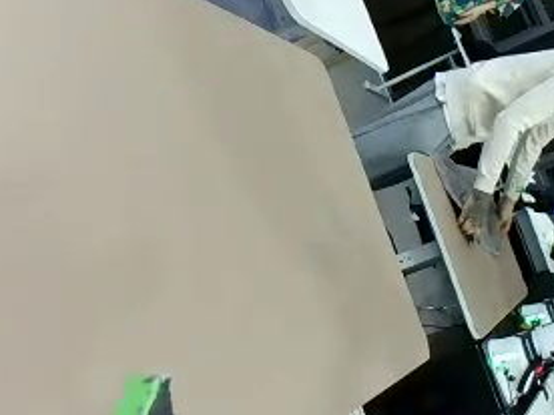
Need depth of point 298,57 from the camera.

48.7 in

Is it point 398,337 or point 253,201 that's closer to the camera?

point 253,201

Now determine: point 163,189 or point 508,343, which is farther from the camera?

point 508,343

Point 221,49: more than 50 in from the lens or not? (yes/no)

no

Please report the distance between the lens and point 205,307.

28.3 in

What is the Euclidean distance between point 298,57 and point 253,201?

17.0 in

